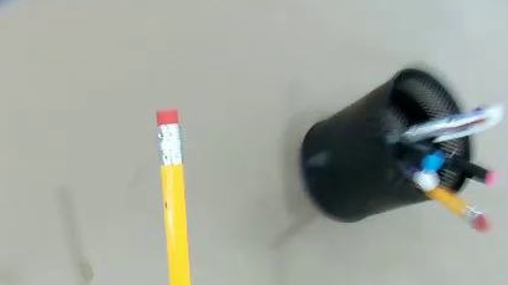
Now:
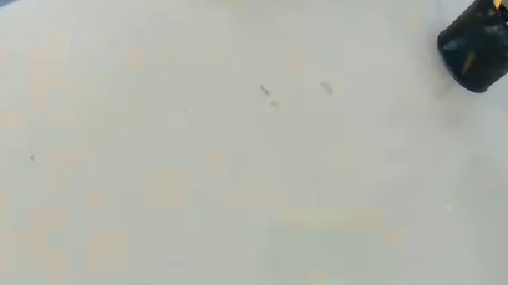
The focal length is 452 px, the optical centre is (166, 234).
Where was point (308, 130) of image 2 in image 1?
out of view
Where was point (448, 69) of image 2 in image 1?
[311, 193]
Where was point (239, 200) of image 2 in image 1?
out of view
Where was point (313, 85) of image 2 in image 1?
[64, 272]
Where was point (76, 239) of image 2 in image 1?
out of view
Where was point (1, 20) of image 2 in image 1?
out of view
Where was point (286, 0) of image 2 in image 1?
[46, 126]
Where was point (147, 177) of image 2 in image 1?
out of view
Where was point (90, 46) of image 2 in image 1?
out of view
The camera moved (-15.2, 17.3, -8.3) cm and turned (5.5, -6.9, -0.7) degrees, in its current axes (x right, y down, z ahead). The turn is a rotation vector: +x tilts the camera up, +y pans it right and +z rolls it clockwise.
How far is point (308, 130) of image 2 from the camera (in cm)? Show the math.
In image 1: out of view, so can't triangulate
Depth by eye ≈ 34.3 cm
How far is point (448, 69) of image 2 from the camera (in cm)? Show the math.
In image 1: (311, 193)
Lens distortion: too large to triangulate
Depth by eye ≈ 38.1 cm
